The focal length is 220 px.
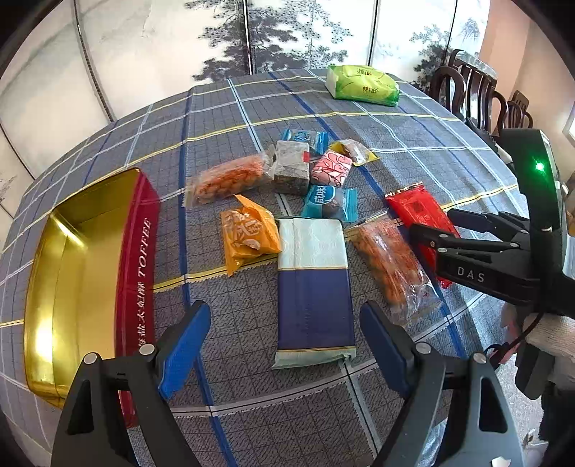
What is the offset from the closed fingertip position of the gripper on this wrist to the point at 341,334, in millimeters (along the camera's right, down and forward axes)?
(38, 27, 9)

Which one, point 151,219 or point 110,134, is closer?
point 151,219

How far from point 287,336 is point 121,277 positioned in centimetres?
12.6

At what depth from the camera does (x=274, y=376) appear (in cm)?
13.9

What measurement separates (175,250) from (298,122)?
0.817 feet

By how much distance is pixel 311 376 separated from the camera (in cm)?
13.8

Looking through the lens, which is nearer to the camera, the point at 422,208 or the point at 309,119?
the point at 422,208

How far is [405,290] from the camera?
151mm

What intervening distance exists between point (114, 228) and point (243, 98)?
1.058ft

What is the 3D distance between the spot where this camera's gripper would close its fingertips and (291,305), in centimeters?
2.3

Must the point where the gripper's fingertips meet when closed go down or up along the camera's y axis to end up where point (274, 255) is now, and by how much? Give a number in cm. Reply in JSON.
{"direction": "up", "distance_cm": 2.5}

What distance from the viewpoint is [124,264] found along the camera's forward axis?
5.27 inches

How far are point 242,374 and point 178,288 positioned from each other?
8.9 cm

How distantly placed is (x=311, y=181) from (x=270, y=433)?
22.1 centimetres

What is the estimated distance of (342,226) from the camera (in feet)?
0.61

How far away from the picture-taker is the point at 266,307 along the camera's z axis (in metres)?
0.17

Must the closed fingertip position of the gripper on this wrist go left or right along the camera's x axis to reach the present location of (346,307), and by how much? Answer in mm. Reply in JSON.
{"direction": "right", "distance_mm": 43}

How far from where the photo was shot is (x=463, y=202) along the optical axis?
221 mm

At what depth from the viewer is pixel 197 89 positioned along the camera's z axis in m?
0.41

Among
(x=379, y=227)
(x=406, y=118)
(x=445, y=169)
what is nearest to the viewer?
(x=379, y=227)

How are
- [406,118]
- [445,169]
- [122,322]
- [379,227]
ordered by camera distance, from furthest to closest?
[406,118] → [445,169] → [379,227] → [122,322]

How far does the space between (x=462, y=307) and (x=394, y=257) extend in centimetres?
9.4

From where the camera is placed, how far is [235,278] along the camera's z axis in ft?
0.58

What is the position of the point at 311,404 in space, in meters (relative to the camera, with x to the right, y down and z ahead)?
(0.018, 0.114, 0.127)

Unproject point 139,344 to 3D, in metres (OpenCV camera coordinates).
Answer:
(-0.108, 0.073, 0.124)

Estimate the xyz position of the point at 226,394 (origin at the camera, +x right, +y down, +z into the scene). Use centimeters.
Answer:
(-4.3, 11.0, 13.0)
